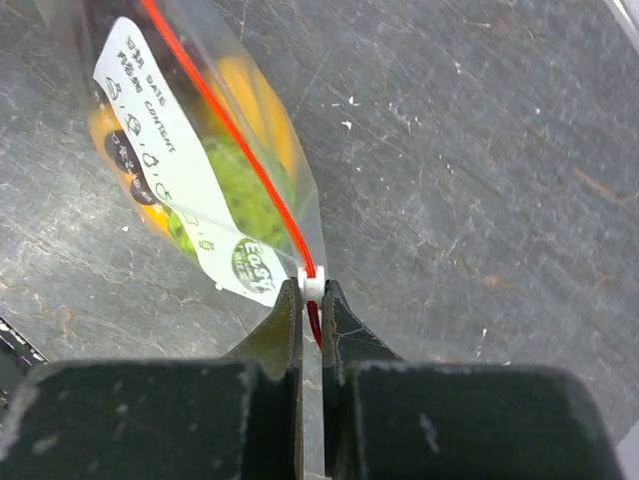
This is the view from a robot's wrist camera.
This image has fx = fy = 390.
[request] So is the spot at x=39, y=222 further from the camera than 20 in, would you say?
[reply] no
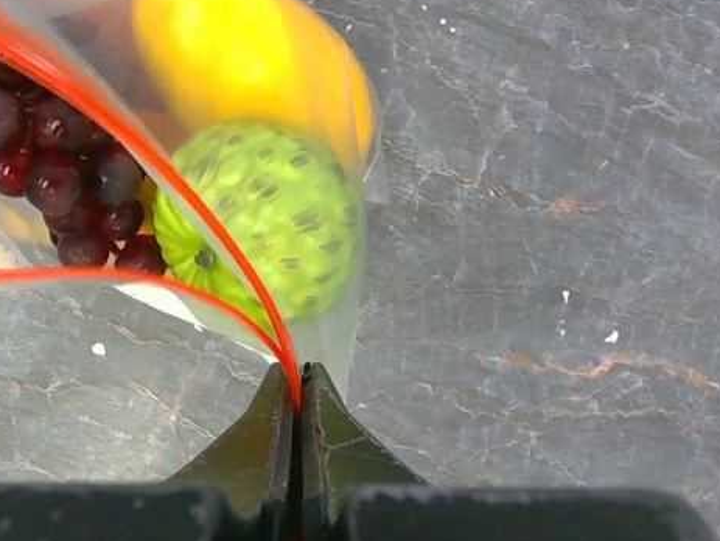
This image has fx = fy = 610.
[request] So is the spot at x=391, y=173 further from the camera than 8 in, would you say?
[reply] yes
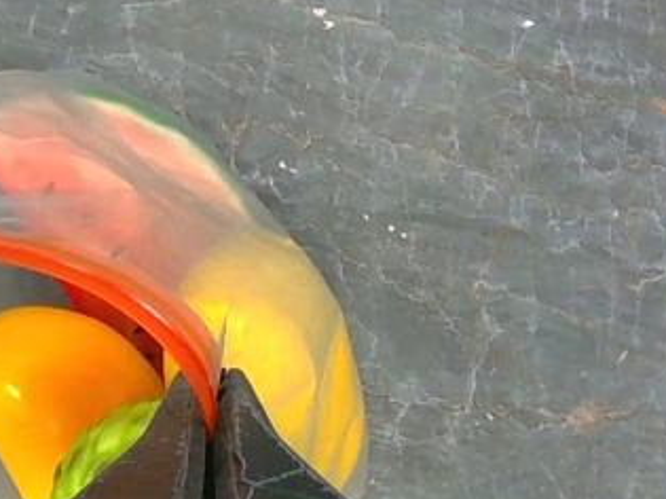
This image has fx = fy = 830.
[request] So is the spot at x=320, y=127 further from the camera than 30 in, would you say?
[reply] no
